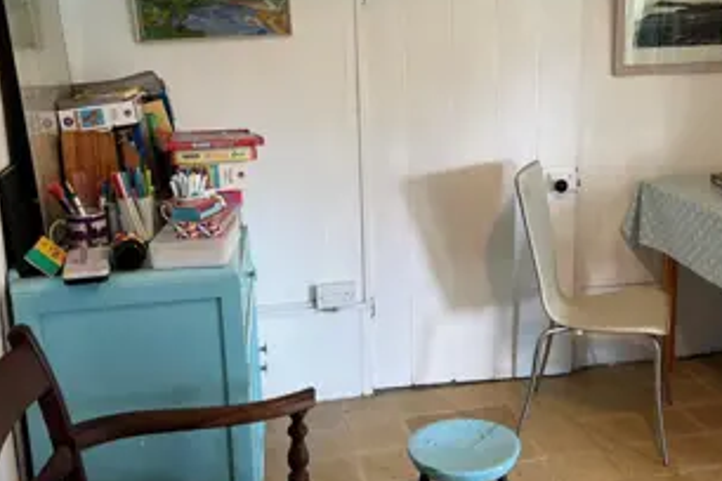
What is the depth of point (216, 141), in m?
2.547
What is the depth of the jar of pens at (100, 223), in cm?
231.8
